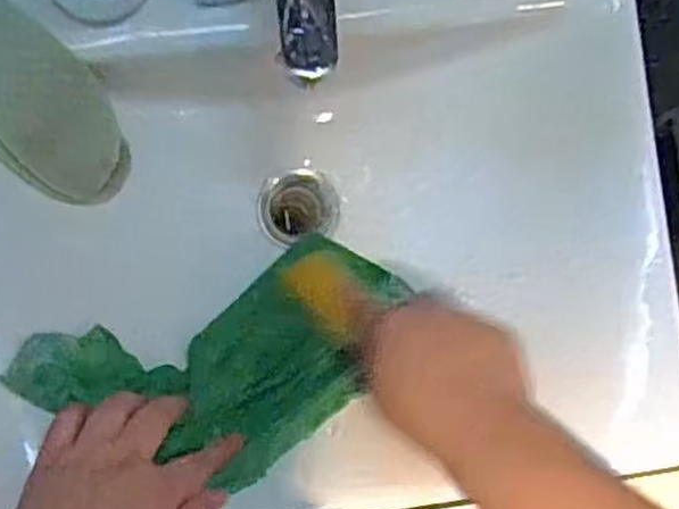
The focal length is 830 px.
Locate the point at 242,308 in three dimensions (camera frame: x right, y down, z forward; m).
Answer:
(-0.071, 0.040, 0.598)

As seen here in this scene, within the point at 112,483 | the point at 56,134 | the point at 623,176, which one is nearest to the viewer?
the point at 112,483

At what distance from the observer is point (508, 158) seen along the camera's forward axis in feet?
2.07

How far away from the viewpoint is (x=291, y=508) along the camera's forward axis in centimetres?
51.6

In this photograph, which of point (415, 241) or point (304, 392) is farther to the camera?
point (415, 241)

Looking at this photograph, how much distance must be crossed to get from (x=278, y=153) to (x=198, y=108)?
6.9 centimetres

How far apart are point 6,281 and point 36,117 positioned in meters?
0.11

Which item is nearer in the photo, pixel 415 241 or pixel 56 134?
pixel 56 134

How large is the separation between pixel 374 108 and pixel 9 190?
27.0cm

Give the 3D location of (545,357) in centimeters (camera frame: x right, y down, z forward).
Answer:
(15.1, 7.8, 62.8)

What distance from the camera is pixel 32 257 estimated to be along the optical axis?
555 millimetres

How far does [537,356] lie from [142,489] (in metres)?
0.31

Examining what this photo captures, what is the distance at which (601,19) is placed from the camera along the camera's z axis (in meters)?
0.59

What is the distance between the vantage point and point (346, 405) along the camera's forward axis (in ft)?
1.89

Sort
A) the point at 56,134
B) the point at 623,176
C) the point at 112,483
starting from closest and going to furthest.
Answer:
the point at 112,483 → the point at 56,134 → the point at 623,176

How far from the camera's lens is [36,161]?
54.4cm

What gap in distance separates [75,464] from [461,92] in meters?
0.38

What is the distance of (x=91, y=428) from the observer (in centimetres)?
47.9

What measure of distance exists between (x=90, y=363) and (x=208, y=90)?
218mm

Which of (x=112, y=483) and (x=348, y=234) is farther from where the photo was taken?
(x=348, y=234)

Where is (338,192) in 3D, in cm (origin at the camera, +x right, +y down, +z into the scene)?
(-0.3, -4.5, 65.4)

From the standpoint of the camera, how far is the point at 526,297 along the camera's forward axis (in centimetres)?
63.6

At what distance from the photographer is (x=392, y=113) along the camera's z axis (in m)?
0.64
